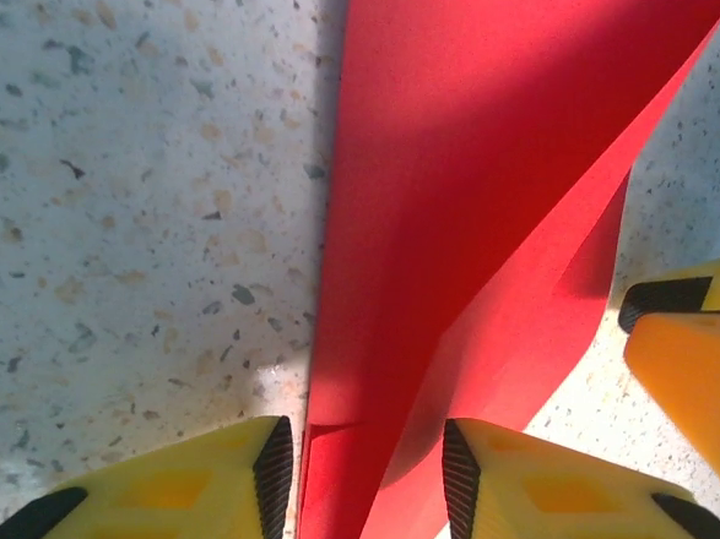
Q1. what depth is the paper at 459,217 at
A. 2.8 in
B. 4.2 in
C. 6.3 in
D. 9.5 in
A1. B

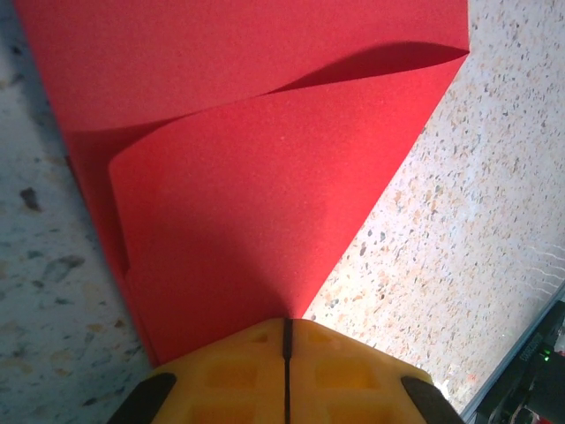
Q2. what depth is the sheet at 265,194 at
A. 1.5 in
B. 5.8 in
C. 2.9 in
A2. C

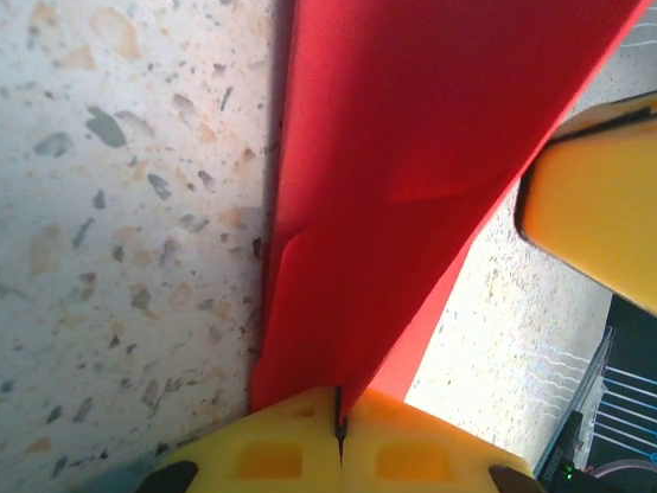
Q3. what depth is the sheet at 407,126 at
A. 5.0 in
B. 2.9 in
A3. B

